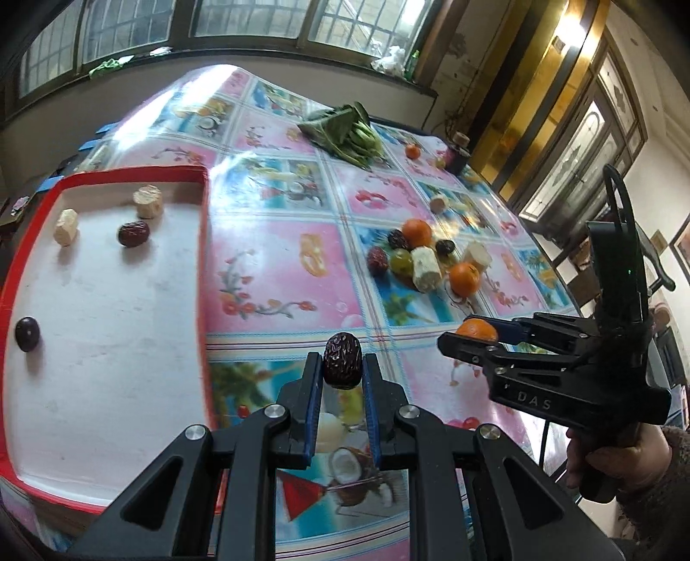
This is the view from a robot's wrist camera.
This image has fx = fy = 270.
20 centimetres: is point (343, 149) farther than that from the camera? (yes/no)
yes

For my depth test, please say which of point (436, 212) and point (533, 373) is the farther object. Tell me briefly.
I'd go with point (436, 212).

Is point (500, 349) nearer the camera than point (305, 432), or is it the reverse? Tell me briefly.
Point (305, 432) sits closer.

